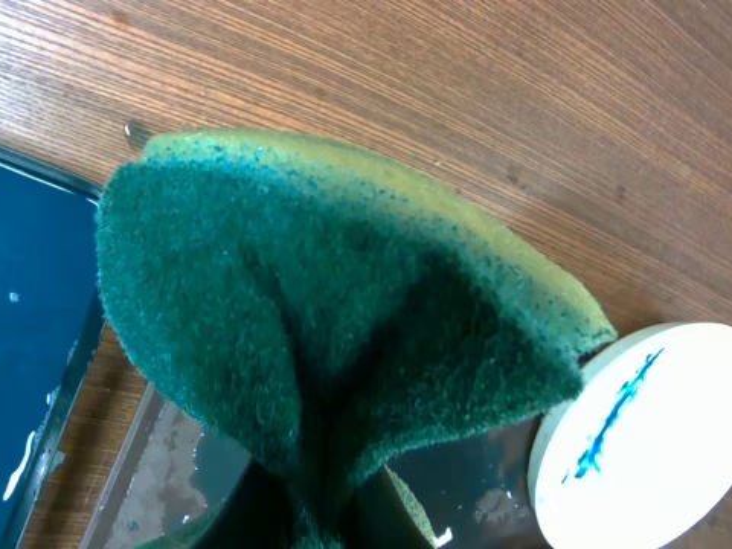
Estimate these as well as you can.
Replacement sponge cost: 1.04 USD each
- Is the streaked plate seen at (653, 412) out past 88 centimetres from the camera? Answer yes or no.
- No.
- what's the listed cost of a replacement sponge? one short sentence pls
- A replacement sponge costs 1.04 USD.
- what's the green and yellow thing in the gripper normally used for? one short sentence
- It's normally used for scrubbing and cleaning dishes or surfaces.
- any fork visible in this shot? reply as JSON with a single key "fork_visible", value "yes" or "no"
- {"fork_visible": "no"}
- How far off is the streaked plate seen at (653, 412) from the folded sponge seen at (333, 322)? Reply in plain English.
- A string stretched from the folded sponge seen at (333, 322) to the streaked plate seen at (653, 412) would measure 35.9 centimetres.
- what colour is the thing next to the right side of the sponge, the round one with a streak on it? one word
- White
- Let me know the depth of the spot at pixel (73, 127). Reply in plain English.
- From the viewpoint of this photo, the spot at pixel (73, 127) is 19.8 centimetres away.
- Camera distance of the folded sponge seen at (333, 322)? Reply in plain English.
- The distance from the camera to the folded sponge seen at (333, 322) is 7.4 centimetres.
